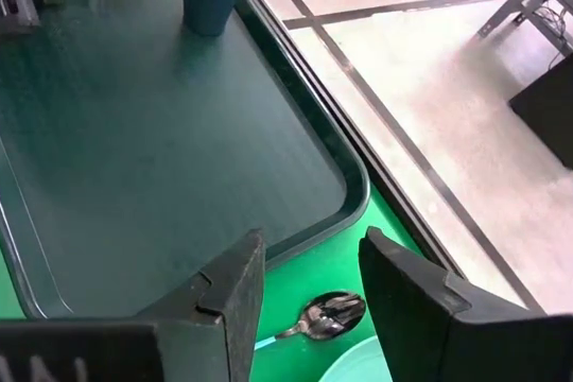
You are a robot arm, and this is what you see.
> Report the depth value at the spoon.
About 0.33 metres
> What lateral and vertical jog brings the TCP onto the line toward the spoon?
Right: 0.02 metres; down: 0.17 metres
